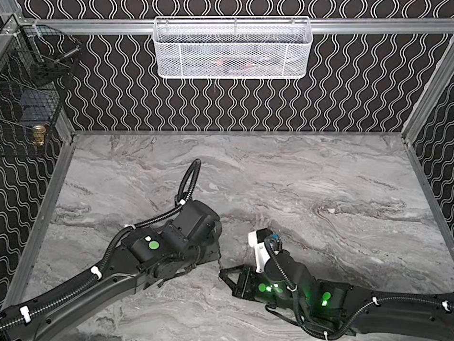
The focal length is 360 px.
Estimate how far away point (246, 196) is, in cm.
106.5
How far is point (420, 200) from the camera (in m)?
1.062
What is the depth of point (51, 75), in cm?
92.8
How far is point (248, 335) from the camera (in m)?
0.826
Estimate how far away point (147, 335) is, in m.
0.829
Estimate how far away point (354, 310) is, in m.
0.566
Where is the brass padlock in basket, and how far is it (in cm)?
(38, 131), 82.1 cm
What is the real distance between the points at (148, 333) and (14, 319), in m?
0.470
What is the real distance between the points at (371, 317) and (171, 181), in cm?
70.0
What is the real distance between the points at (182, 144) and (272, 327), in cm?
63.1
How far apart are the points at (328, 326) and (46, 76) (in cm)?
87.6
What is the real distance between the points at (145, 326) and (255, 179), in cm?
51.4
